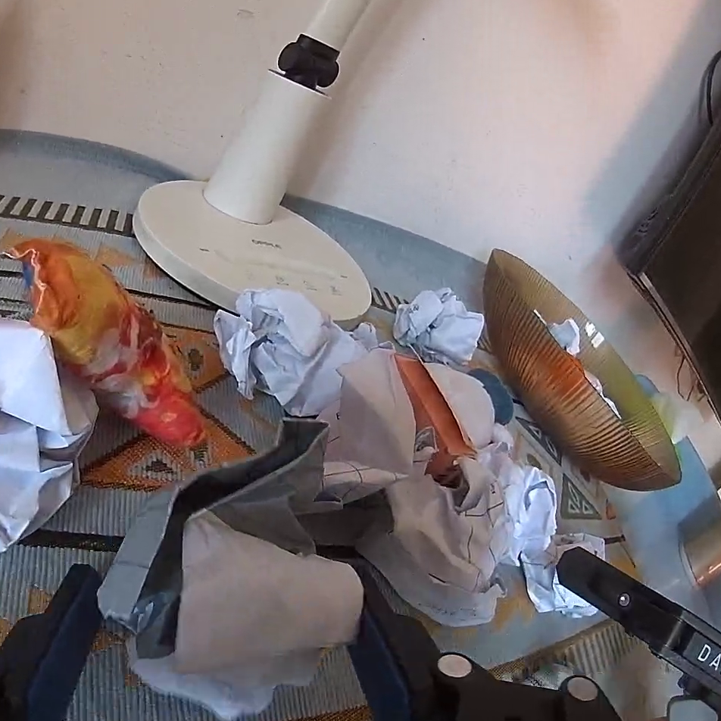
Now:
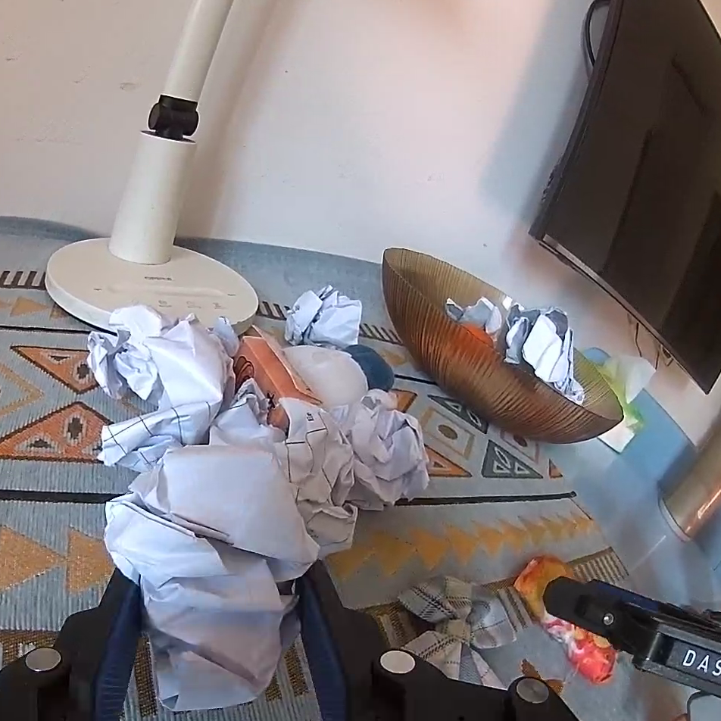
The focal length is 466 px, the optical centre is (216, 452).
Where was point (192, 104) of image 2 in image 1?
[334, 53]
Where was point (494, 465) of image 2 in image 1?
[568, 504]
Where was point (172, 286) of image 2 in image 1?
[284, 257]
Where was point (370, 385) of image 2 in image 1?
[495, 419]
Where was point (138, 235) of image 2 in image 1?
[246, 189]
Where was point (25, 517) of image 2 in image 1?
hidden
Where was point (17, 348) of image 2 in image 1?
hidden
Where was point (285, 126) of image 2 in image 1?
[411, 96]
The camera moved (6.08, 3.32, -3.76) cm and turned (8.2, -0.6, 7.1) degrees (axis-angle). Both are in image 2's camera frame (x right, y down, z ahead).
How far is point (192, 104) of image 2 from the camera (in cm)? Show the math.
Same point in image 1: (334, 53)
Lens distortion: too large to triangulate
Depth ≈ 26.1 cm
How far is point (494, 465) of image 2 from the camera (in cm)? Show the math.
Same point in image 1: (568, 504)
Lens distortion: too large to triangulate
Depth ≈ 29.3 cm
